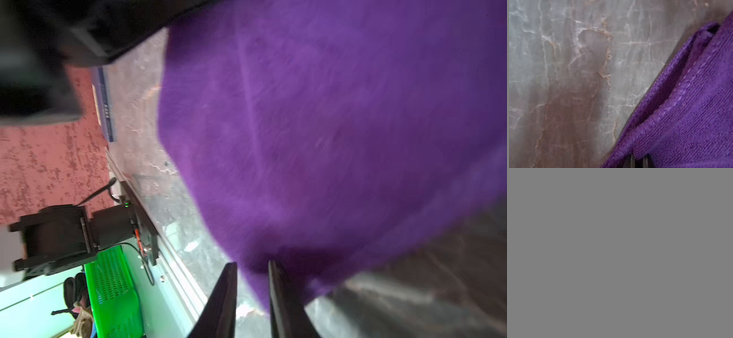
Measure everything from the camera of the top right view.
- How far vertically does the dishcloth near column 730, row 114 sit from the gripper's forward line, in the gripper's own frame? Round it. Answer in a sentence.
- The tool-frame vertical offset from the gripper line to the dishcloth near column 730, row 114 comes out to 4 centimetres up.
- sideways offset the dishcloth near column 730, row 114 vs gripper
Round it. Answer in a sentence.
- The lateral move that lines the hand up with the dishcloth near column 730, row 114 is 6 centimetres to the right.
